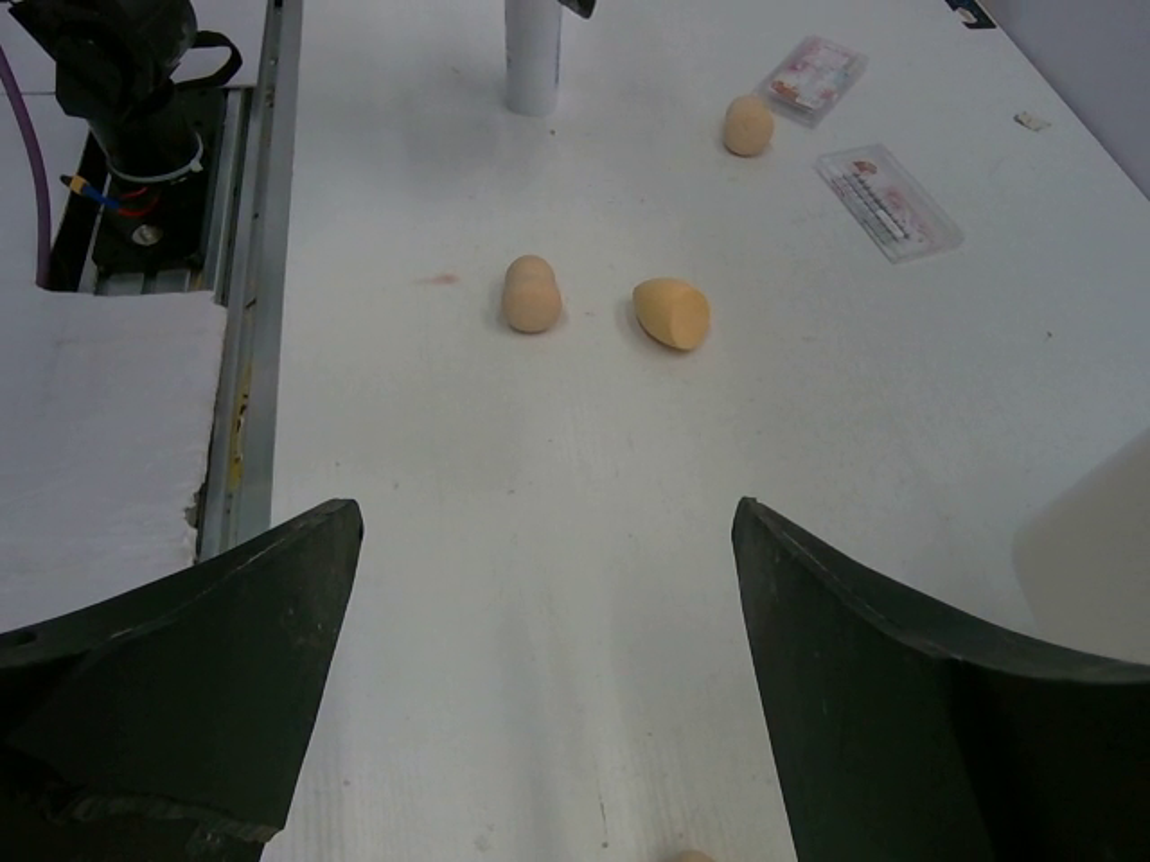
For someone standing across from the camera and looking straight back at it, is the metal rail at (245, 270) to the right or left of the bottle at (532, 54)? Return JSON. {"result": "right"}
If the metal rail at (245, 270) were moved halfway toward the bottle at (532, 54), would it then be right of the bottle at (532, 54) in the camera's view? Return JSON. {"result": "no"}
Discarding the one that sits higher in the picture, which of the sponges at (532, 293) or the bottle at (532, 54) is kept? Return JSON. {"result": "the sponges"}
